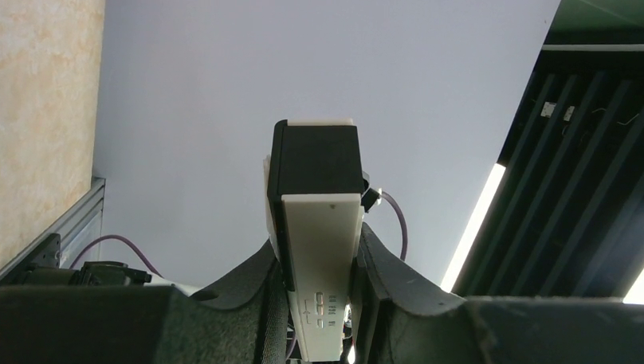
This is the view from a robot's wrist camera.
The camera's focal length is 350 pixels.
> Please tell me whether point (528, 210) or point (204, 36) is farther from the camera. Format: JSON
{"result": "point (528, 210)"}
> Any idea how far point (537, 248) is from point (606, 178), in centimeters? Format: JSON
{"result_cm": 53}
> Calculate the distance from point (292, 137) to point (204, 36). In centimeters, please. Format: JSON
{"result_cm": 69}
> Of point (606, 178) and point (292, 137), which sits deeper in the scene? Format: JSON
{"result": "point (606, 178)"}
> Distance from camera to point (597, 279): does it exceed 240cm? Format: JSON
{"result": false}
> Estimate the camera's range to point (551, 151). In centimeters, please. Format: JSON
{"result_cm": 210}
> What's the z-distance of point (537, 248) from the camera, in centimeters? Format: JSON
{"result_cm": 199}
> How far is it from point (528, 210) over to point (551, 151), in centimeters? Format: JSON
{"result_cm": 39}
